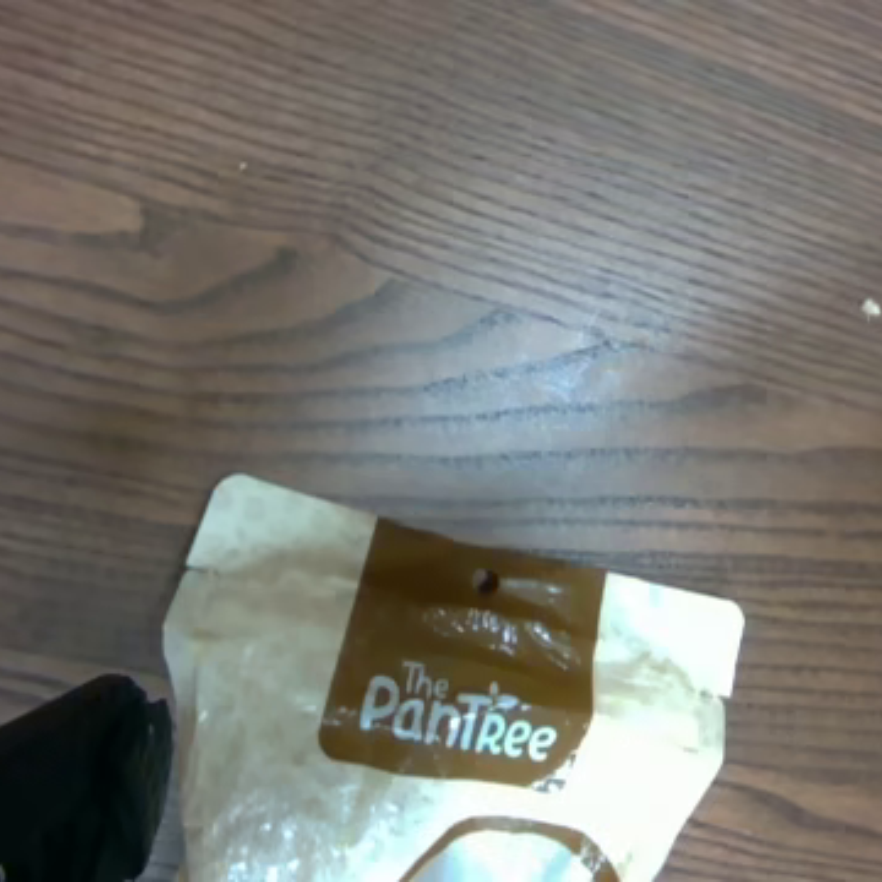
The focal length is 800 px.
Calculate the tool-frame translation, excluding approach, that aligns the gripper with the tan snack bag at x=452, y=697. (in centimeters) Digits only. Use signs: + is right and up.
[-2.1, -7.8]
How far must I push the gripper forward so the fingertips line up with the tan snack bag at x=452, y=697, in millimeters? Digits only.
85
